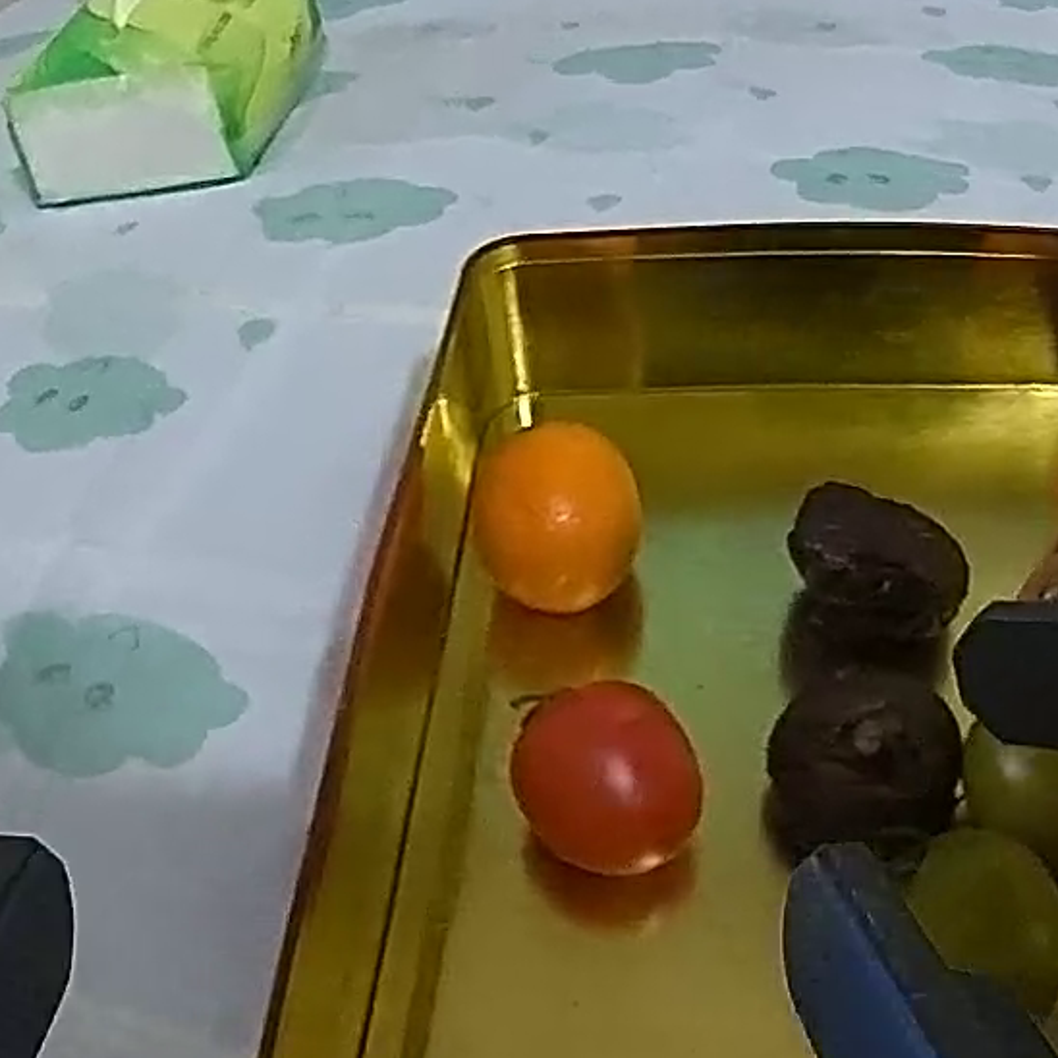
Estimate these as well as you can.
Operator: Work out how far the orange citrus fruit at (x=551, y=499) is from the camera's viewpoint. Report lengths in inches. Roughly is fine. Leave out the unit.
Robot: 9
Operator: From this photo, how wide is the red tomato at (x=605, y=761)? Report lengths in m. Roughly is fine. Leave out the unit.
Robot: 0.03
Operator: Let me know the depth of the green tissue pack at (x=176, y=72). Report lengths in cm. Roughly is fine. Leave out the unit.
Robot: 40
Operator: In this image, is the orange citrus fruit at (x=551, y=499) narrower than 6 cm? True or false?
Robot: True
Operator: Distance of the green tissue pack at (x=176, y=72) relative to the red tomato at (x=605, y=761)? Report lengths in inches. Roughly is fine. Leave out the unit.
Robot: 13
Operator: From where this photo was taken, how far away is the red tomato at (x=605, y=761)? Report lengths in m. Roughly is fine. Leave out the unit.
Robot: 0.19
